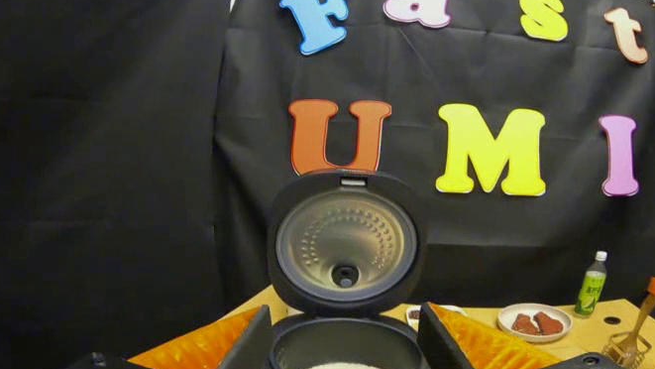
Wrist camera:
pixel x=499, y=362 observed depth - 3.2 inches
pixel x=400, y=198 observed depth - 15.1 inches
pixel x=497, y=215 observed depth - 32.5 inches
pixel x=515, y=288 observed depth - 31.4 inches
